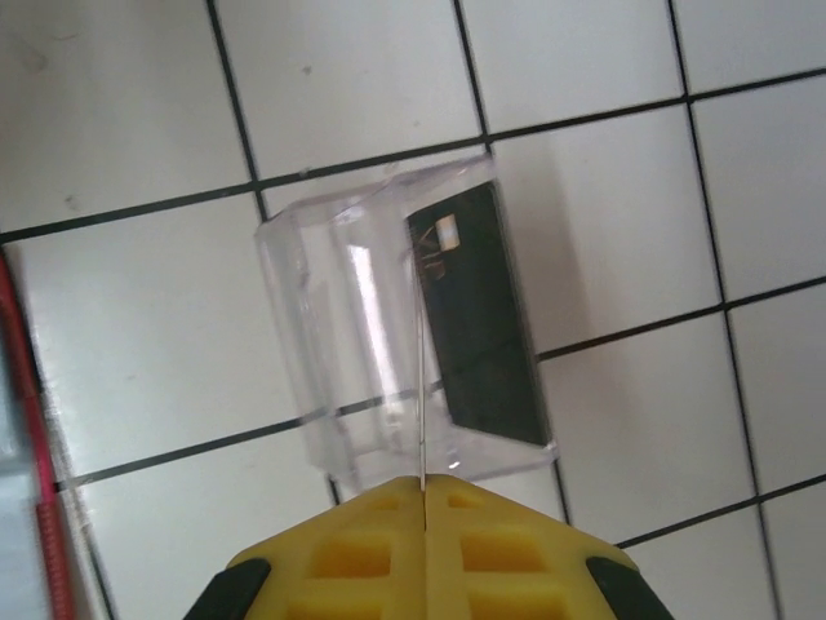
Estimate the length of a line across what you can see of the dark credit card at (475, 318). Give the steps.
Real size ≈ 8.5 cm
Edges: (448, 198), (503, 437)
Size in pixels = √((503 - 448)² + (437 - 198)²) = 245 px
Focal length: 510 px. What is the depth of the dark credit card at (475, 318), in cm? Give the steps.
Distance from the camera = focal length · real size / size in pixels = 510 · 8.5 / 245 = 17.7 cm
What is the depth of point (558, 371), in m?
0.233
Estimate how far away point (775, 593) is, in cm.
25.8
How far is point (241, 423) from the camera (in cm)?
21.2
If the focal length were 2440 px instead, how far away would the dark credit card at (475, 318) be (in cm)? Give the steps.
Distance from the camera = focal length · real size / size in pixels = 2440 · 8.5 / 245 = 84.7 cm
